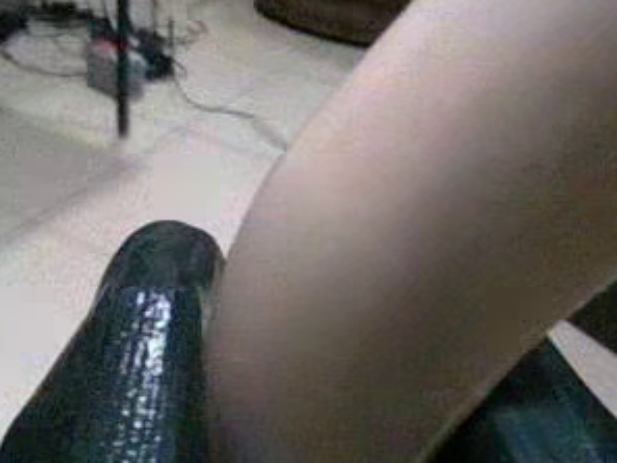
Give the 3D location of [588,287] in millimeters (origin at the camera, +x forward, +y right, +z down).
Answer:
(63, 20, 4)

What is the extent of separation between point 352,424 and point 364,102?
0.078ft

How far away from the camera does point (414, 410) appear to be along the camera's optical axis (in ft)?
0.209

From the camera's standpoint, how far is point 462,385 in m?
0.063

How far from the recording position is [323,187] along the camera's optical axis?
61mm

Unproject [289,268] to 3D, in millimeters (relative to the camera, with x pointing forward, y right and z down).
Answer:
(61, -1, 3)

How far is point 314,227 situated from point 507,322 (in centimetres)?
1.5

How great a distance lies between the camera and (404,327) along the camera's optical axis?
0.201 ft

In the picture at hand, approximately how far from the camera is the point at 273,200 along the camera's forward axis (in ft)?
0.216

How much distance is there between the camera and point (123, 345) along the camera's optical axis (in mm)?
60

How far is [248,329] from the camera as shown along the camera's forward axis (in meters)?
0.065

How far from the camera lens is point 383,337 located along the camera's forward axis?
2.43 inches

